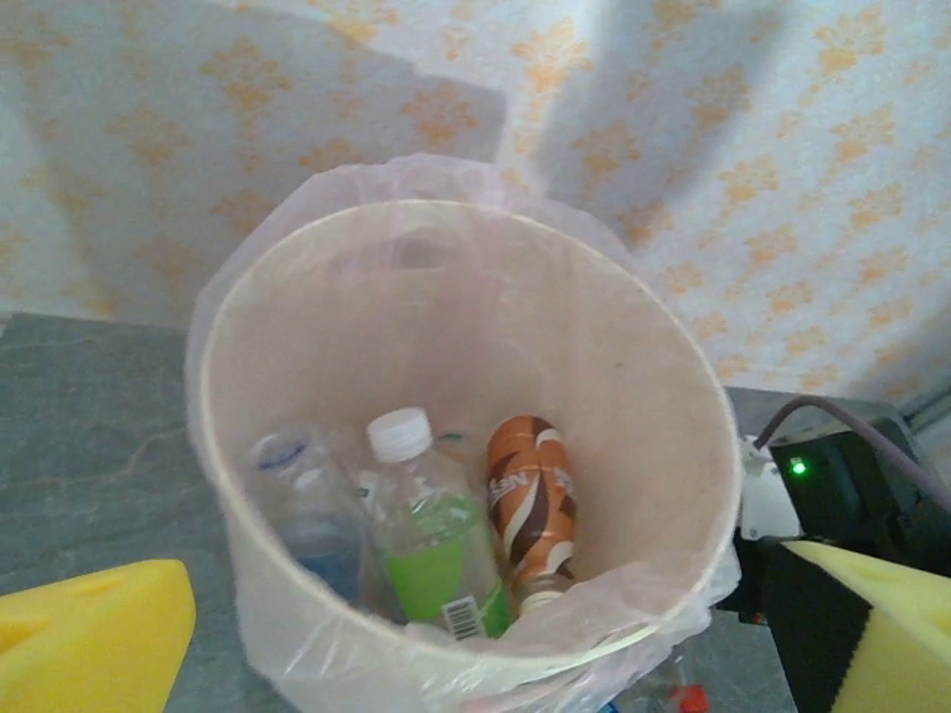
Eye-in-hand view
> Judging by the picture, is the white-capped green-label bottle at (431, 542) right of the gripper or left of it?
left
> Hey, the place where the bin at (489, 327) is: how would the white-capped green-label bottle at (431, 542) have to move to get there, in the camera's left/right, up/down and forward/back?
0.035 meters right / 0.119 meters up / 0.114 meters forward
